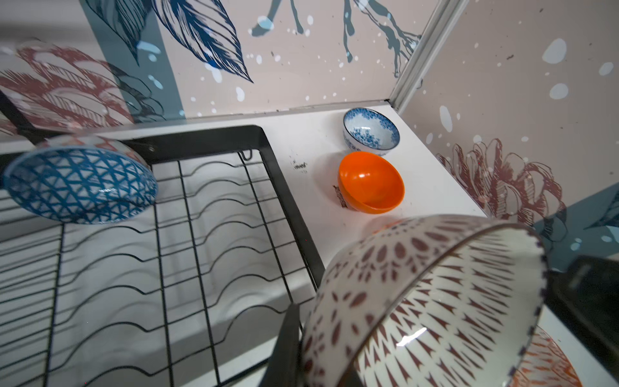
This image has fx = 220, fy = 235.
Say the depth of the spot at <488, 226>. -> Roughly 6.3 centimeters.
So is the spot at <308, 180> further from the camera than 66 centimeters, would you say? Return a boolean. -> False
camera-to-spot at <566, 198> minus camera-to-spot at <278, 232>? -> Roughly 8.5 centimeters.
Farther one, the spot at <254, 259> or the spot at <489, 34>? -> The spot at <489, 34>.
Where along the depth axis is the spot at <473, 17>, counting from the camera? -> Roughly 45.7 centimeters.
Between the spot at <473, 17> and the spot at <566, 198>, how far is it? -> Roughly 38.0 centimeters.
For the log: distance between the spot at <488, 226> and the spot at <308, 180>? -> Roughly 33.9 centimeters.
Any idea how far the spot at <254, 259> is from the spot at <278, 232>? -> Roughly 4.7 centimeters.
